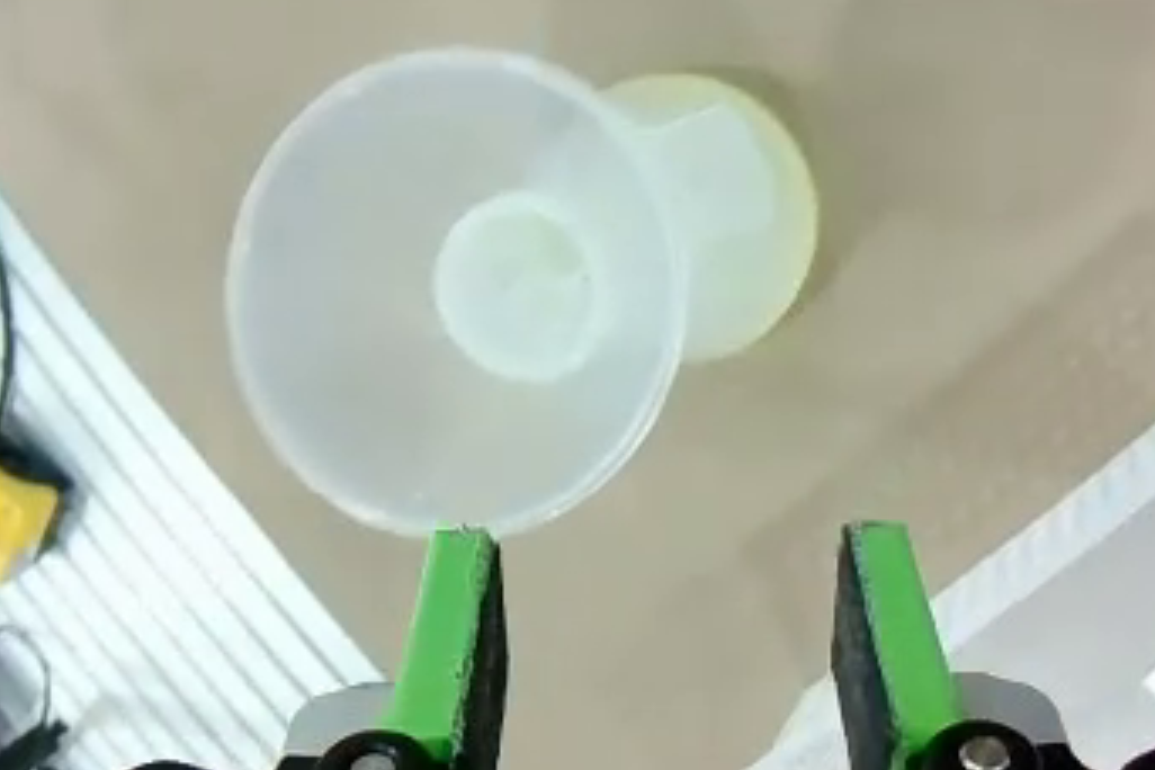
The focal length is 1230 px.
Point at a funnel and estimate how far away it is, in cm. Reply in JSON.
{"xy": [481, 258], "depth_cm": 29.4}
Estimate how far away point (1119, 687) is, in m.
0.432
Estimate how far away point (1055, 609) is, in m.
0.434
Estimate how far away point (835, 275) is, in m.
0.438
